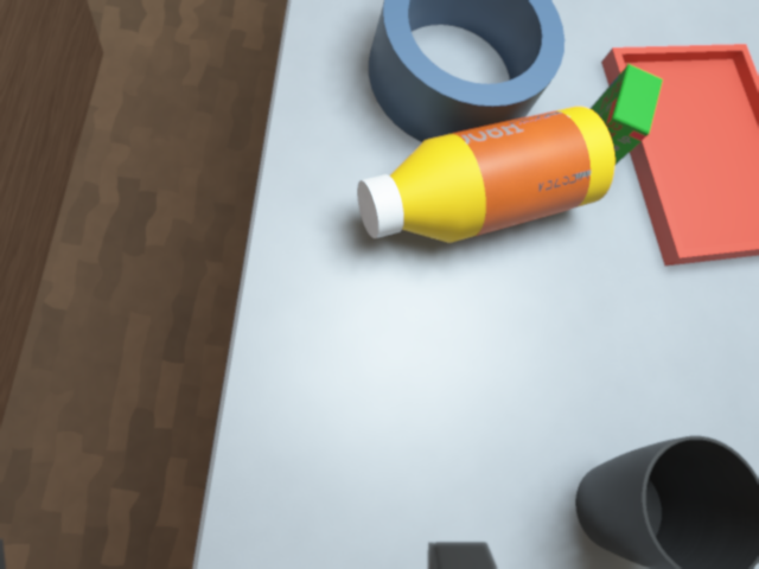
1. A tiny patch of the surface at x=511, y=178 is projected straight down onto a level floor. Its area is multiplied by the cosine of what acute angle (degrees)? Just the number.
27
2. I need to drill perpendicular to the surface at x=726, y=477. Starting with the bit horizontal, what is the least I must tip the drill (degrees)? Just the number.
3
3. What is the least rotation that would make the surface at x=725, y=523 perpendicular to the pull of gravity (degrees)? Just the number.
86
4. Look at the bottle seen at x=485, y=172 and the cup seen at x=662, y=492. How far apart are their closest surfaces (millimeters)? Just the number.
125
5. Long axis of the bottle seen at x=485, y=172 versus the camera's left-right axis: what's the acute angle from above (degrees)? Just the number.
20
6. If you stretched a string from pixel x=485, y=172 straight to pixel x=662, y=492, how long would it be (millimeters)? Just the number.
184
